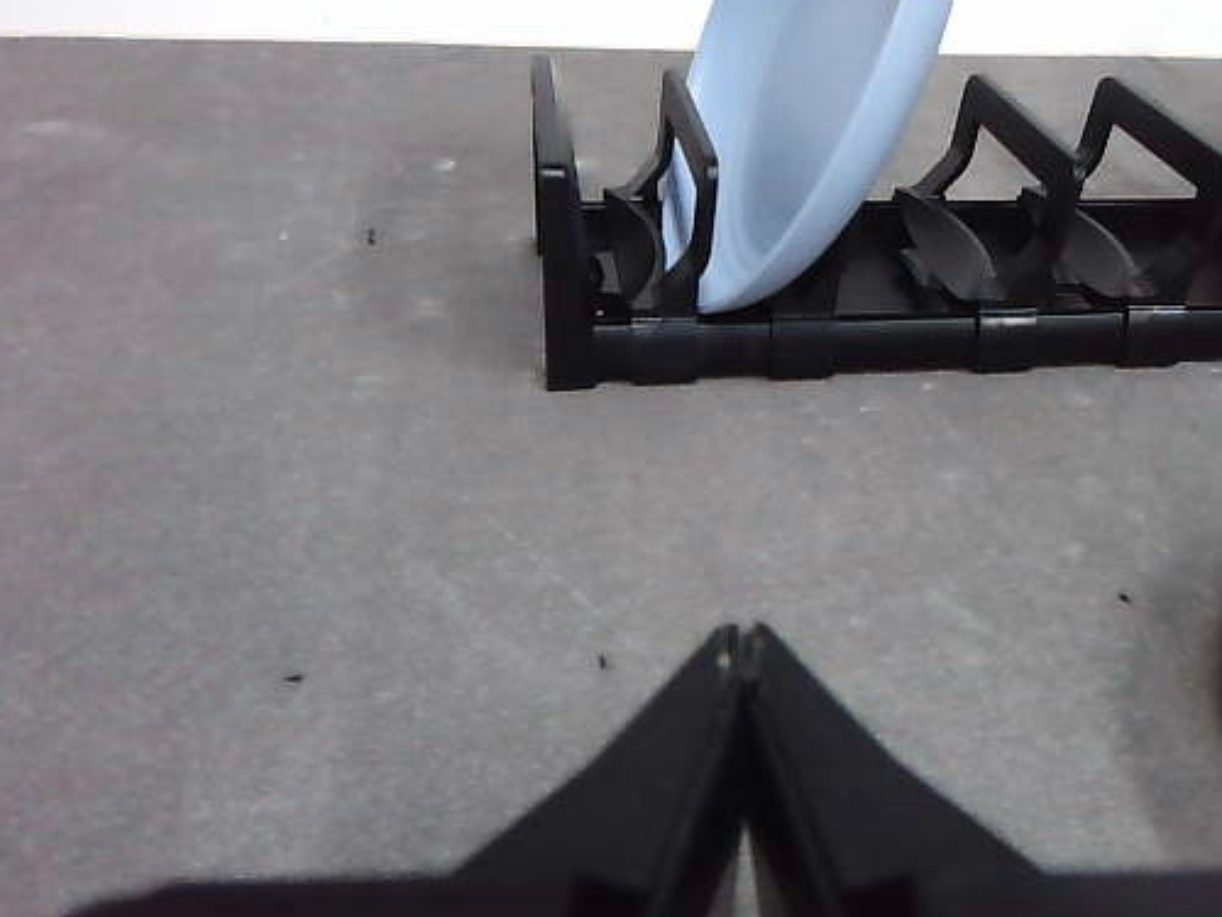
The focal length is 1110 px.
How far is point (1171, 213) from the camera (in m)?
0.500
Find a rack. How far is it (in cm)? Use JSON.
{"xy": [1052, 275], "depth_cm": 40.2}
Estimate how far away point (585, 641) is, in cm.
27.9
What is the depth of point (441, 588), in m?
0.291
